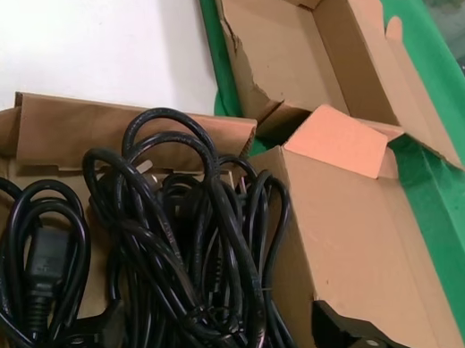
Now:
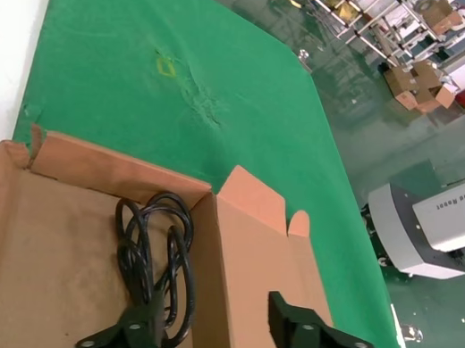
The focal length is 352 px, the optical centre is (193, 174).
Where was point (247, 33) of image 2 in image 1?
out of view
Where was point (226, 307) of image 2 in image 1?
[367, 50]
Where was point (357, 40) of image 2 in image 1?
out of view
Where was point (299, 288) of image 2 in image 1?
[401, 72]
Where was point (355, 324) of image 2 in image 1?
[447, 103]
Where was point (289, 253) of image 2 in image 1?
[389, 49]
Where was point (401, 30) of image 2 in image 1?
out of view
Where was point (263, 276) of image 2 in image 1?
[379, 50]
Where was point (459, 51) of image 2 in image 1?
out of view
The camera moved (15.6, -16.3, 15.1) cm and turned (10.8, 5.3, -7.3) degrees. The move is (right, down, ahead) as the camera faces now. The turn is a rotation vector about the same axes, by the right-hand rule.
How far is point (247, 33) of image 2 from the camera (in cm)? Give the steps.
Same point in image 1: out of view, so can't triangulate
Depth ≈ 75.0 cm
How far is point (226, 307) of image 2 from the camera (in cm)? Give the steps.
Same point in image 1: (367, 50)
Lens distortion: small
Corrected for the turn = (367, 50) rotated by (-10.8, -5.3, 7.3) degrees = (331, 143)
Disparity in y = 143 − 307 = -164 px
Pixels from centre = 143 − 174 = -31 px
Depth = (focal length × move down − pixels from centre × move ahead) ÷ disparity = (352 × (-16.3) − (-31) × 15.1) ÷ (-164) = (-5737.6 − (-468.1)) ÷ (-164) = -5269.5 ÷ (-164) = 32.1 cm
